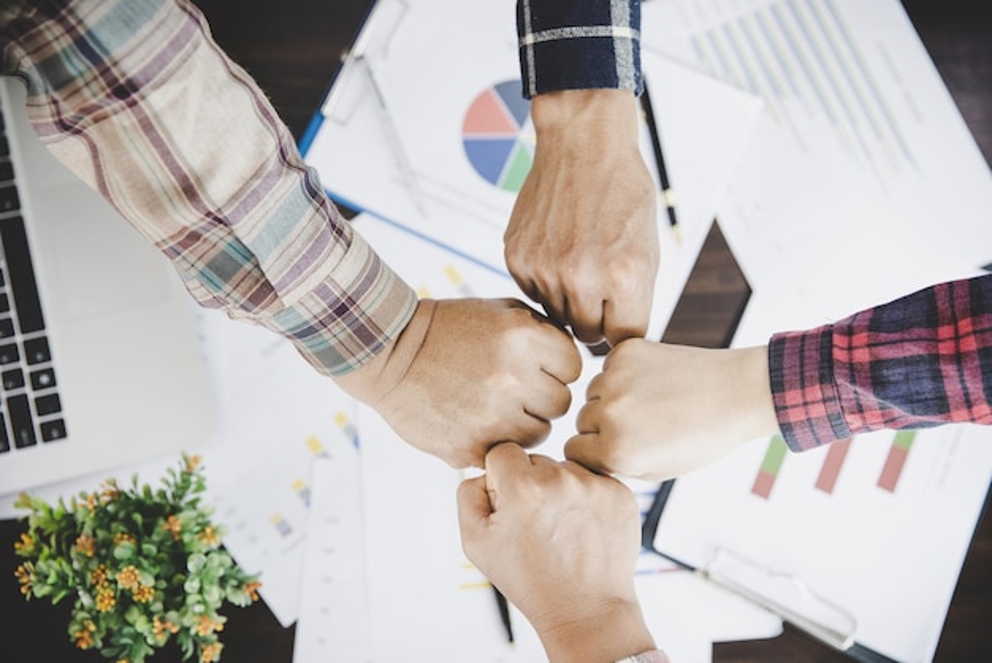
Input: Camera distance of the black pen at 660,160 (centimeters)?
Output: The z-distance from the camera to the black pen at 660,160 is 83.5 cm.
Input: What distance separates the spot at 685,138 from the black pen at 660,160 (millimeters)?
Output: The vector from the spot at 685,138 to the black pen at 660,160 has a length of 29 mm.
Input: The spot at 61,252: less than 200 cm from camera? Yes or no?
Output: Yes.
